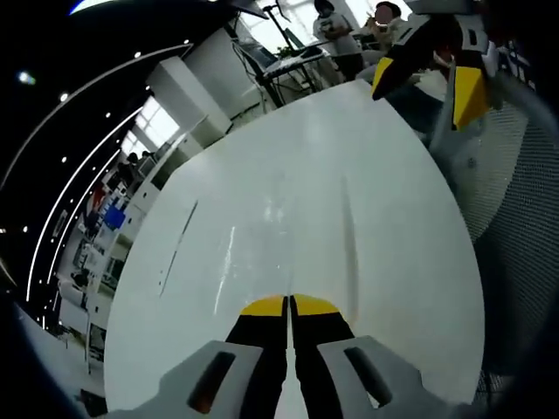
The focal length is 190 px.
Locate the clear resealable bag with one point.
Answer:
[288, 218]

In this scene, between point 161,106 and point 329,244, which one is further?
point 161,106

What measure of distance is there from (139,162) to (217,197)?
3.699 metres

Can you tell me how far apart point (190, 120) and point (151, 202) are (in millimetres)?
2794

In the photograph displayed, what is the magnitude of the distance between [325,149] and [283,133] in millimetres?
196

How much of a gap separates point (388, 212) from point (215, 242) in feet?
1.029

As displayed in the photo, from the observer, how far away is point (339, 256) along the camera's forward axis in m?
0.212

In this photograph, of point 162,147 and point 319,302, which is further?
point 162,147

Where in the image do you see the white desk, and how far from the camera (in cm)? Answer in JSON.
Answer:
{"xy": [393, 201], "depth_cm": 21.3}

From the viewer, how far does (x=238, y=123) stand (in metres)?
4.128

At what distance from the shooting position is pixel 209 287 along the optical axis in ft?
0.938

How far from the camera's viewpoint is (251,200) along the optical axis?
1.231ft

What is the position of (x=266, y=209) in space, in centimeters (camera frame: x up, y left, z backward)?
(0.1, 3.1, -33.2)

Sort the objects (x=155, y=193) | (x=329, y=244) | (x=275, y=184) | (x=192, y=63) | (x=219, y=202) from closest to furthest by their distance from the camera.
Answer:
(x=329, y=244)
(x=275, y=184)
(x=219, y=202)
(x=155, y=193)
(x=192, y=63)

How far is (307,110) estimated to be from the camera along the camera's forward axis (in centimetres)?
53.4

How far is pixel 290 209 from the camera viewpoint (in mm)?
301

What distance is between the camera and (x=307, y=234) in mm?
255

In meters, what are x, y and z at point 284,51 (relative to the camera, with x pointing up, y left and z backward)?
(2.737, -0.002, -2.311)

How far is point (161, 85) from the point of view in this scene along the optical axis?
2.850 meters
